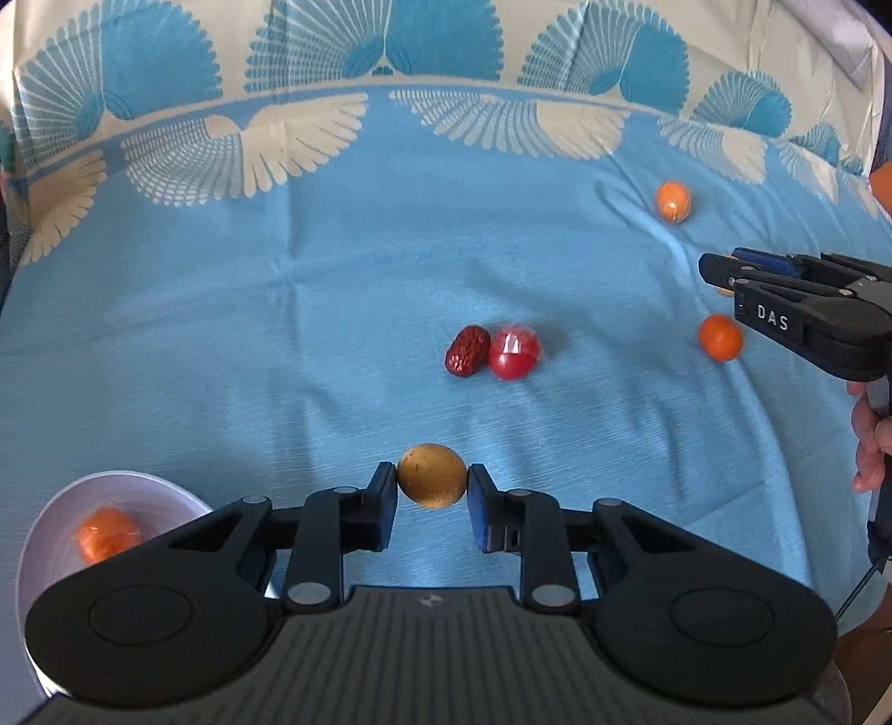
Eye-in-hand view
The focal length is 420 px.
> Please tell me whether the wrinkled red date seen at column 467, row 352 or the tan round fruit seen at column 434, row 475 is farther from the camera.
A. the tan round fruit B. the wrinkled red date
B
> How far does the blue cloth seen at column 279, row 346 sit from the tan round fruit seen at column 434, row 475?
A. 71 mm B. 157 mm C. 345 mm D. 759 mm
B
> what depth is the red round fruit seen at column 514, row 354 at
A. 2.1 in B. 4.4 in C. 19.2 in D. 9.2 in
D
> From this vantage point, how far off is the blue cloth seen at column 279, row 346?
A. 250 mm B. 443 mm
A
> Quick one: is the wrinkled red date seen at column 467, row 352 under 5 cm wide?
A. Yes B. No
A
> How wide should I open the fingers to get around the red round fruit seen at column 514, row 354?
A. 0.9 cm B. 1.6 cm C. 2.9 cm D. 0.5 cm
C
